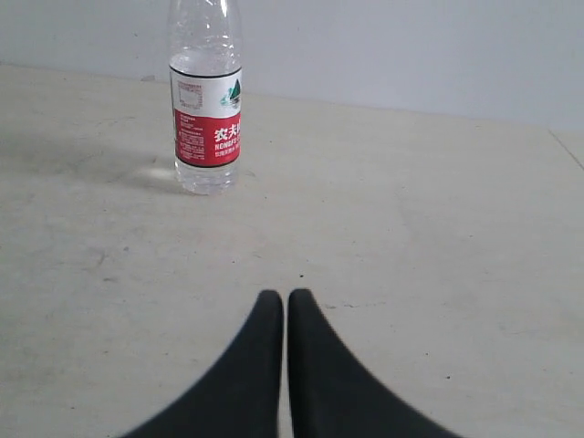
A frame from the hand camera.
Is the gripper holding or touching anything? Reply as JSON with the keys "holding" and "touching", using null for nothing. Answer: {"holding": null, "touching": null}
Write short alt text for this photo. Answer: Water bottle on a pale tabletop
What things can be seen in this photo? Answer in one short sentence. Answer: A clear plastic bottle with a red and white label stands on a light-coloured table, with two dark gripper fingers in the foreground.
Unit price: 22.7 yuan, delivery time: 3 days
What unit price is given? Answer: 22.7 yuan
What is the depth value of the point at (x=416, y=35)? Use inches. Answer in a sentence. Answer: The point at (x=416, y=35) sits about 23.8 inches away.
